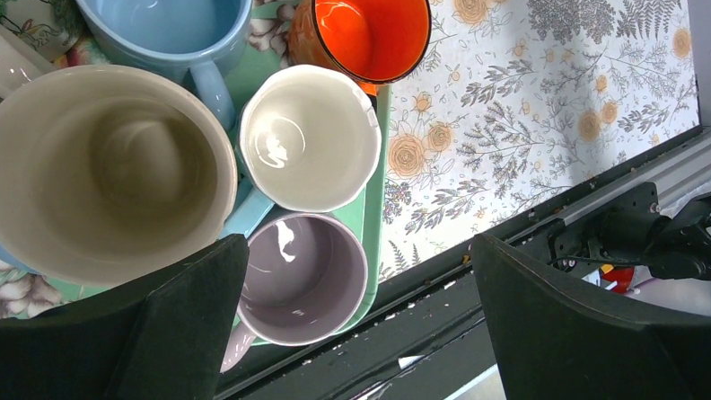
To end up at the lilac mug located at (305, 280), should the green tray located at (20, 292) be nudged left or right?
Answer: right
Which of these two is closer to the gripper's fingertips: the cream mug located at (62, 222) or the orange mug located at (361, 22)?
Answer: cream mug
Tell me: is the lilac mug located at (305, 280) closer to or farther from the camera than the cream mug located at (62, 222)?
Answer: farther
